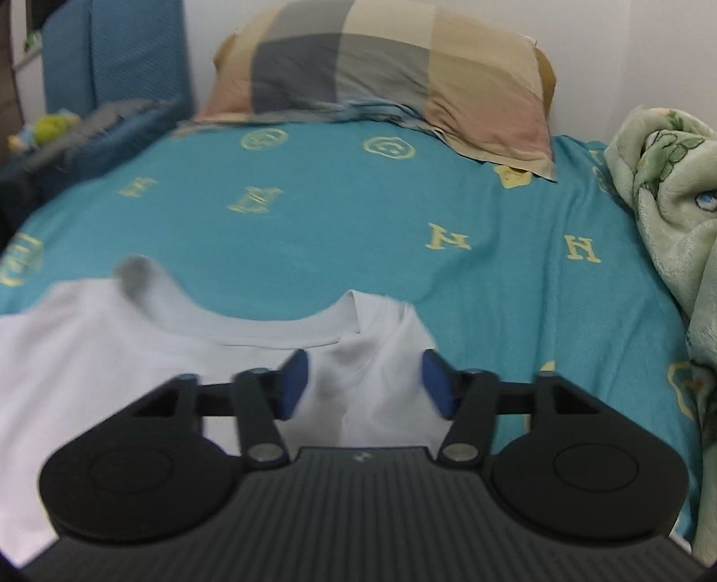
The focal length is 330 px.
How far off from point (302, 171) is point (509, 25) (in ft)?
2.368

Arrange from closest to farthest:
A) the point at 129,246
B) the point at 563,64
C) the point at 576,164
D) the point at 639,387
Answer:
the point at 639,387
the point at 129,246
the point at 576,164
the point at 563,64

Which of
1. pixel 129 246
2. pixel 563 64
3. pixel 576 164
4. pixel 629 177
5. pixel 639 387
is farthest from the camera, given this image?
pixel 563 64

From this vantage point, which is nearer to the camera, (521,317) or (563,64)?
(521,317)

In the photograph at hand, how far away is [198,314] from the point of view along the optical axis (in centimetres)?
22.2

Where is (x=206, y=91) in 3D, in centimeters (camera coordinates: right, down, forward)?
(-50.4, -60.1, 86.3)

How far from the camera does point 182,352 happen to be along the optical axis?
0.190 m

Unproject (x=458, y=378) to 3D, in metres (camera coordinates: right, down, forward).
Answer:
(0.029, 0.031, 0.097)

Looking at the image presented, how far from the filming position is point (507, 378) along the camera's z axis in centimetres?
21.3

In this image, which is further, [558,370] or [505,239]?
[505,239]

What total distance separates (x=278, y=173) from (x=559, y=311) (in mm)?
348

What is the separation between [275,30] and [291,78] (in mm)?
162

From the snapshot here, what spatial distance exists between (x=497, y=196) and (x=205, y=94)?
3.146ft

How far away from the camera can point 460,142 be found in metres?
0.515

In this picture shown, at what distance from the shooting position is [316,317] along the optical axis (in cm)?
21.0

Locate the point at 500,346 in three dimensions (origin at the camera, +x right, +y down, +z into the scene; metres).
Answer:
(0.104, 0.051, 0.235)

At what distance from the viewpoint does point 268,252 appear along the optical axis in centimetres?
28.4

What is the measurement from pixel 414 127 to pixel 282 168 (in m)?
0.260

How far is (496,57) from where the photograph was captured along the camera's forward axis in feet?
1.723

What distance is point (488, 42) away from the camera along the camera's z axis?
532 mm

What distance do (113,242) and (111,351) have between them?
178mm

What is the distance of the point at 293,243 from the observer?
0.293 metres

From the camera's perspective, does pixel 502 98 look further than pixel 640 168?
Yes
